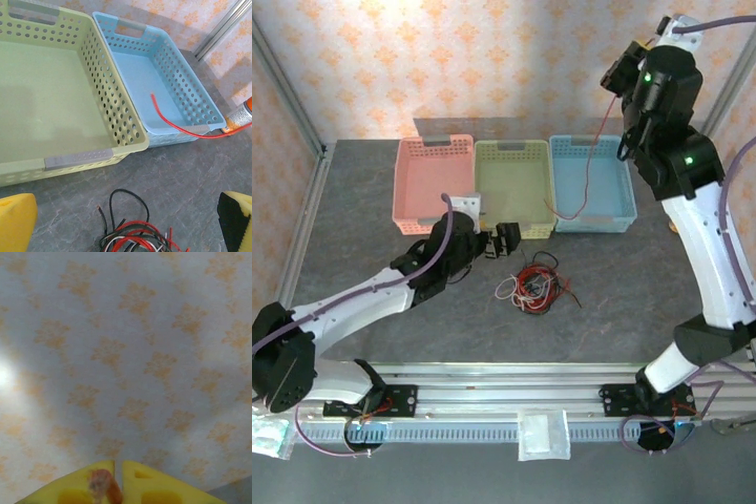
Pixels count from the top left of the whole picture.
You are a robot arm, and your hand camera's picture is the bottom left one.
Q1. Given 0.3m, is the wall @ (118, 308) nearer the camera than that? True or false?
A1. False.

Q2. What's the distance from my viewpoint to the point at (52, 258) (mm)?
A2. 393mm.

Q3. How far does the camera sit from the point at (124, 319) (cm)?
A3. 44cm.

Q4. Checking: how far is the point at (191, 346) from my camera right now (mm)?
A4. 475mm.

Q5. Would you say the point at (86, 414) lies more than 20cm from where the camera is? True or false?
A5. True.

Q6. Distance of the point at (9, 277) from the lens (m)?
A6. 0.40m.

